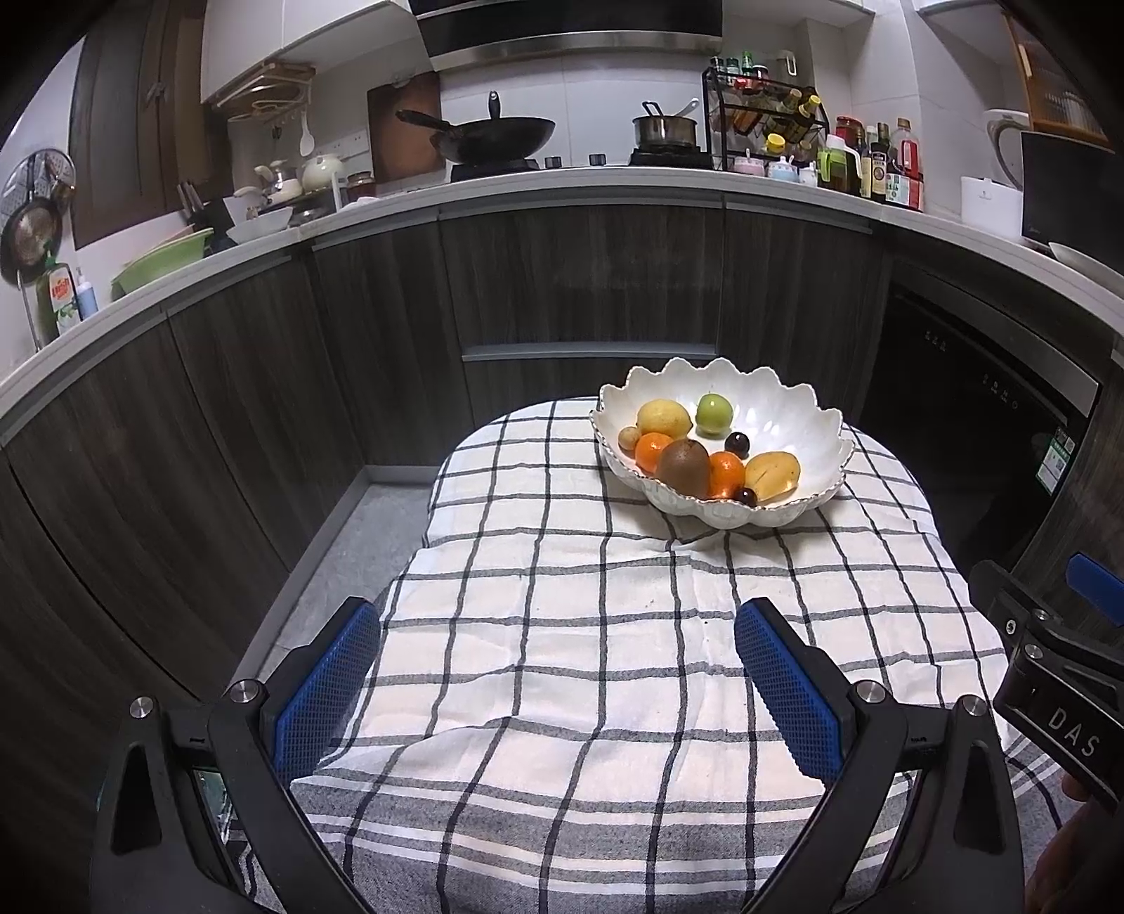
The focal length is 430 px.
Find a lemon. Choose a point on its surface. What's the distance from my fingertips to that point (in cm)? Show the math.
Where the fingertips would meet: at (556, 590), depth ≈ 13.1 cm
Lemon: at (662, 417), depth ≈ 45.9 cm
Ahead = object depth − fingertip depth = 45.9 − 13.1 = 32.8 cm
Right of the fingertips ≈ 11.6 cm
Down from the fingertips ≈ -10.1 cm
Total distance = √(ahead² + right² + down²) = √(32.8² + 11.6² + (-10.1)²) = 36.2 cm
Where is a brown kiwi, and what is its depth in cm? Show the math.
Position in the image: (683, 466)
Edges: (678, 493), (693, 440)
Size in the image = √((693 − 678)² + (493 − 440)²) = 55 px
True size ≈ 4.9 cm
Depth = focal length × true size / size in the image = 430 × 4.9 / 55 = 38.3 cm
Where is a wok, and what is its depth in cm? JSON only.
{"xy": [492, 138], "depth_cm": 79.6}
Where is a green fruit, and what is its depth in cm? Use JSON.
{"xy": [715, 413], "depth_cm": 48.1}
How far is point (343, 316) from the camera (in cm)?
93.5
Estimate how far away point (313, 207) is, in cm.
106.8
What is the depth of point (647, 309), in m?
0.863
